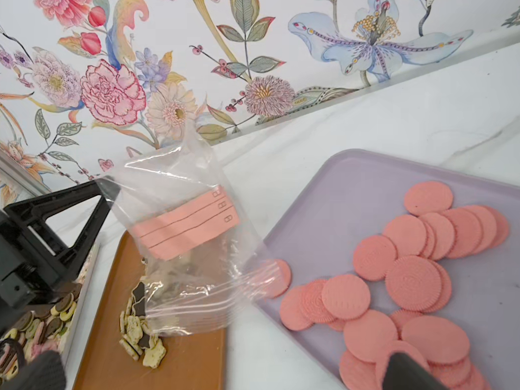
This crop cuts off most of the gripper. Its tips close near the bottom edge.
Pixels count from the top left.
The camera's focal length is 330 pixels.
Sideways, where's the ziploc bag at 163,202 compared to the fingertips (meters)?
Roughly 0.052m left.

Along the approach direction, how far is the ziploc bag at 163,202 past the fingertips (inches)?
I'd say 7.1in.

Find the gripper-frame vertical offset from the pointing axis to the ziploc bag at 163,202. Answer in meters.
Shift 0.046m down.

